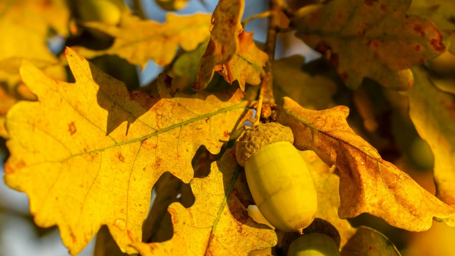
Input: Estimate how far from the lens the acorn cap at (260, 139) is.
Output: 23.4 cm
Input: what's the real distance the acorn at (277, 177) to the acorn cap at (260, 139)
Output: 1.5 cm
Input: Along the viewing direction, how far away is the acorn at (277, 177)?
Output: 22.4 cm
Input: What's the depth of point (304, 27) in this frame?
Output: 27.7 cm
